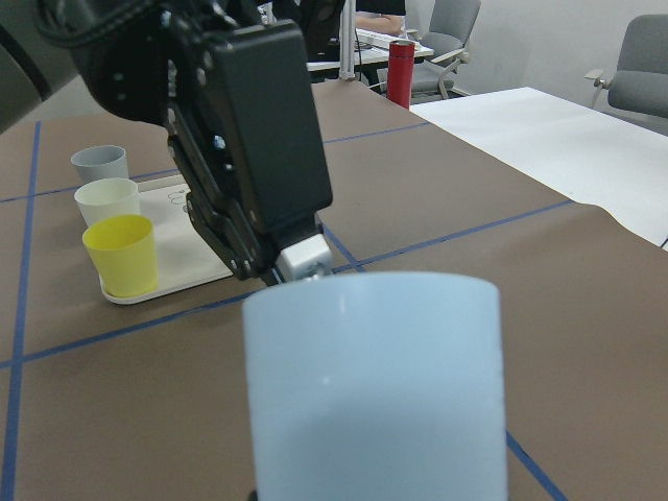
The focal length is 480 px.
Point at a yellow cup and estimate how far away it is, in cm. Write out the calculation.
Position in the image: (126, 234)
Edge pixels: (114, 216), (130, 297)
Size in the image = √((130 - 114)² + (297 - 216)²) = 83 px
True size ≈ 9.9 cm
Depth = focal length × true size / size in the image = 480 × 9.9 / 83 = 57.3 cm
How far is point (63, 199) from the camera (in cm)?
79.1
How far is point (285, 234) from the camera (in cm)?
19.1
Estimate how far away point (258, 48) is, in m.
0.16
